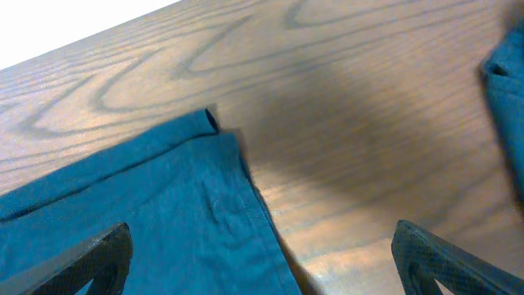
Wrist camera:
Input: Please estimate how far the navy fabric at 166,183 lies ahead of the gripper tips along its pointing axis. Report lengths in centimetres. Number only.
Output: 15
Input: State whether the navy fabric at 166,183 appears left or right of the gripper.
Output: left
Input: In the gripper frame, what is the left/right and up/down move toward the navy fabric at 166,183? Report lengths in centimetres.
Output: left by 9, down by 7
